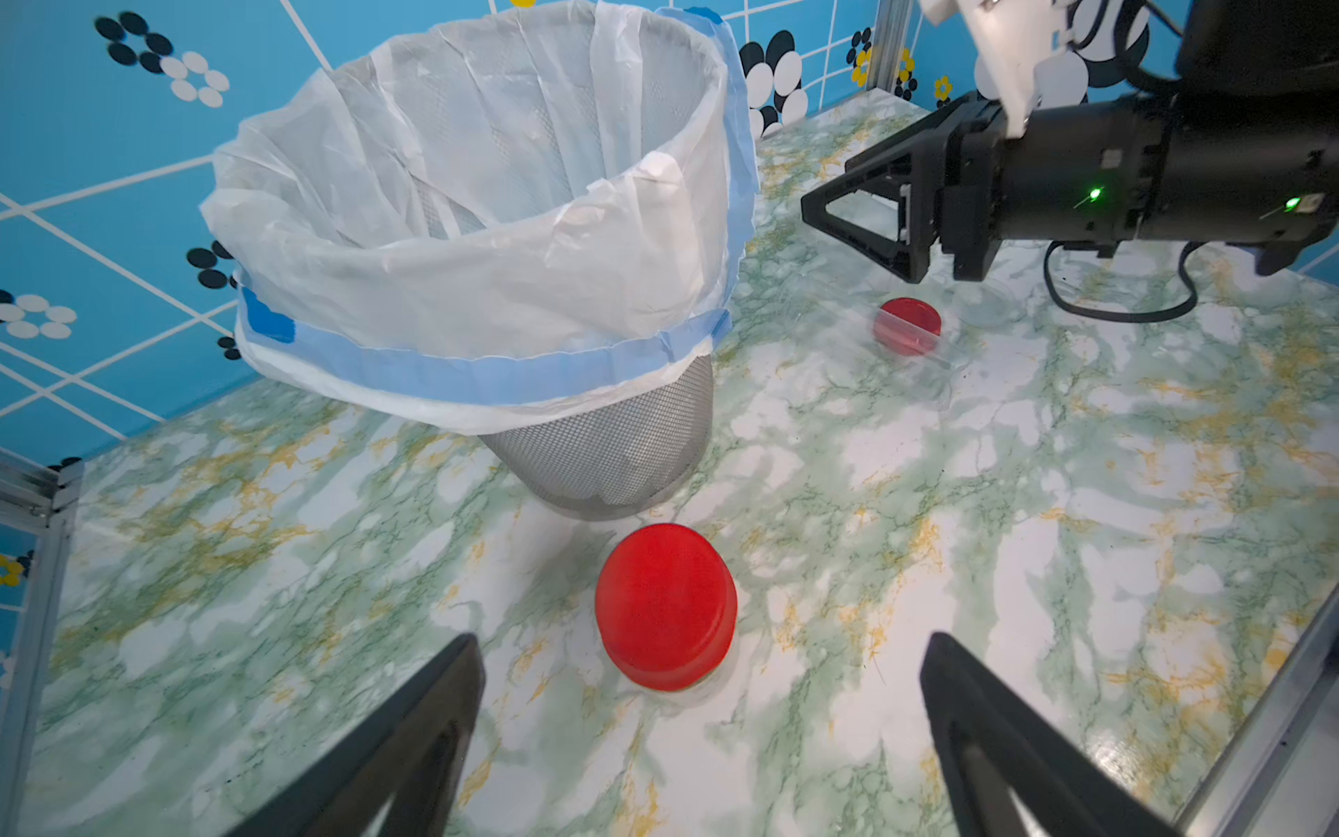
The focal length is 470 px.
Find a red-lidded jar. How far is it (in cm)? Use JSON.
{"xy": [666, 604], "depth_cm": 22.8}
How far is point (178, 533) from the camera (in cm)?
41.6
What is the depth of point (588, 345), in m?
0.221
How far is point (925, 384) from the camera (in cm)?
44.2
